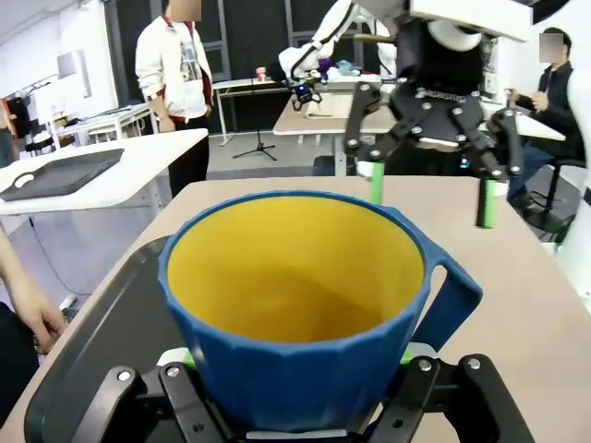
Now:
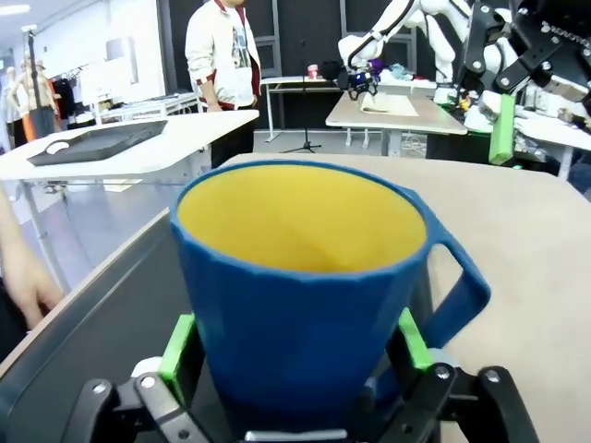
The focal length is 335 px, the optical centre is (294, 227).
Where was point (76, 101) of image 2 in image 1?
[31, 118]
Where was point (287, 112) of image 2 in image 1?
[239, 114]
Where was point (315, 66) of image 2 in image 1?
[263, 69]
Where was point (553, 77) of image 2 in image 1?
[422, 139]
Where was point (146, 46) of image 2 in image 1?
[96, 59]
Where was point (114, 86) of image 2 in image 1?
[68, 102]
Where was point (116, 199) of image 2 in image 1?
[80, 217]
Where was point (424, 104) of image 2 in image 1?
hidden
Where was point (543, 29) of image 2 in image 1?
[418, 96]
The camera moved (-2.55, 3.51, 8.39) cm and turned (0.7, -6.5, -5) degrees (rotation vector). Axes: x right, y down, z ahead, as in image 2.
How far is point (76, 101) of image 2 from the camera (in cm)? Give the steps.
Match in image 1: (31, 118)
Lens distortion: too large to triangulate
Estimated depth ≈ 419.0 cm
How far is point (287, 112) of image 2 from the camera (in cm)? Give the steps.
Match in image 1: (239, 114)
Lens distortion: small
With the camera's turn undone = (239, 114) rotated by (-0.7, 6.5, 5) degrees = (287, 117)
Parallax in y = 117 - 112 = 5 px, too small to triangulate
Estimated depth ≈ 425.1 cm
